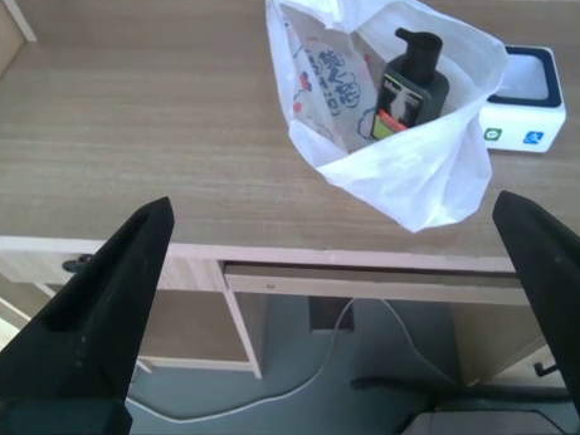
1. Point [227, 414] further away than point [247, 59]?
Yes
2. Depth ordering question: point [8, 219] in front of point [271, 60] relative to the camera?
Yes
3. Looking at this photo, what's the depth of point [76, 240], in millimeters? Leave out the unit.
402
